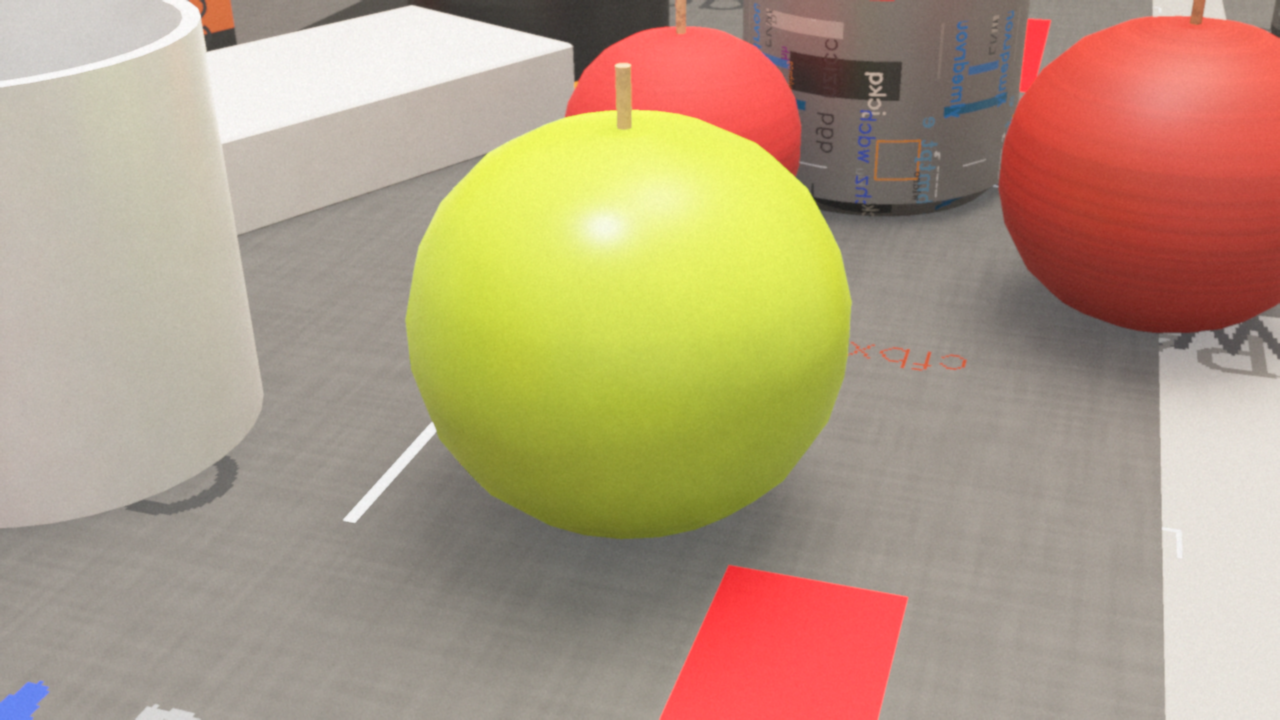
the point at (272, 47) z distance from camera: 44 cm
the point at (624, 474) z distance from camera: 21 cm
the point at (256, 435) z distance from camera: 27 cm
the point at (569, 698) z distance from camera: 20 cm
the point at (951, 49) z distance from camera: 35 cm
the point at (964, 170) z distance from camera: 36 cm
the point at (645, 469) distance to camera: 21 cm
